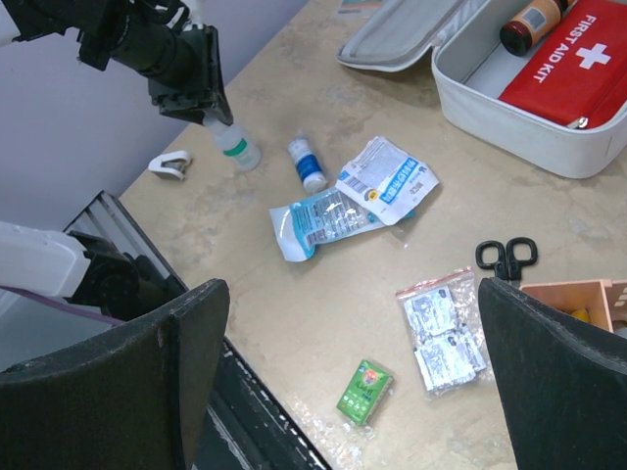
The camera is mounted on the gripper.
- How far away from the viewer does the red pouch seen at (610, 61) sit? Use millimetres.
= 448
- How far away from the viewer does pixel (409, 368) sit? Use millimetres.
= 436
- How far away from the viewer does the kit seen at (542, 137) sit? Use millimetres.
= 414
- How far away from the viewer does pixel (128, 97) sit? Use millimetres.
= 735
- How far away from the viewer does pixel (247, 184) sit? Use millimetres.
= 654
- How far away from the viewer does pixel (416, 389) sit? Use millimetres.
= 423
